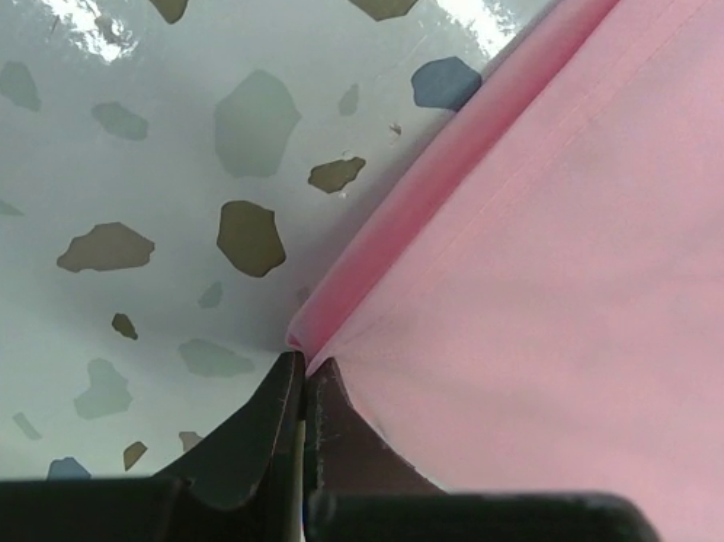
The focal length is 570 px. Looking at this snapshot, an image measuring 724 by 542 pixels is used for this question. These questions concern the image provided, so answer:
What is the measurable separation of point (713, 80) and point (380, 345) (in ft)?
0.335

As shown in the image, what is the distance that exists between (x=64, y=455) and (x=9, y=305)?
0.053 meters

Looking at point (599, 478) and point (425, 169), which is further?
point (599, 478)

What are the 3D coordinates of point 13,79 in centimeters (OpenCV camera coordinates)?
(-7.0, -3.9, 11.0)

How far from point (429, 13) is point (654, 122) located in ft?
0.200

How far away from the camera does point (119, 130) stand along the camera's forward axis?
0.119m

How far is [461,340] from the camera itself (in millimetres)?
156

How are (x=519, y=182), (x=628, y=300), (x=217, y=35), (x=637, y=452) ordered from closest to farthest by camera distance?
1. (x=217, y=35)
2. (x=519, y=182)
3. (x=628, y=300)
4. (x=637, y=452)

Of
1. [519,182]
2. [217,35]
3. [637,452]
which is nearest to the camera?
[217,35]

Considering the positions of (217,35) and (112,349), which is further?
(112,349)

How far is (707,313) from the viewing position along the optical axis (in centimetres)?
16.8

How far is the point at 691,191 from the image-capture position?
14.7 centimetres

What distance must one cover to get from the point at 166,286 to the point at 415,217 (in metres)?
0.064

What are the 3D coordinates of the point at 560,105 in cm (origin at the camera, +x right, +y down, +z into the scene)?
(4.5, -3.7, 12.9)

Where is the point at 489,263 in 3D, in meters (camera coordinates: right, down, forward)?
(0.032, -0.002, 0.146)

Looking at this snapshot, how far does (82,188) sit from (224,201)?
0.103 ft

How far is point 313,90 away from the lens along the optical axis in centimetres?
12.2

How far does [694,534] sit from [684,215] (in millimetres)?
142

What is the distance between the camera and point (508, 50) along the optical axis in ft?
0.411

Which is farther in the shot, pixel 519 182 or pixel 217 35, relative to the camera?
pixel 519 182

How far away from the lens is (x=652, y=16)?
124 millimetres

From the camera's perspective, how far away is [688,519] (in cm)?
21.5

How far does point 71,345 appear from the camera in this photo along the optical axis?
0.143m
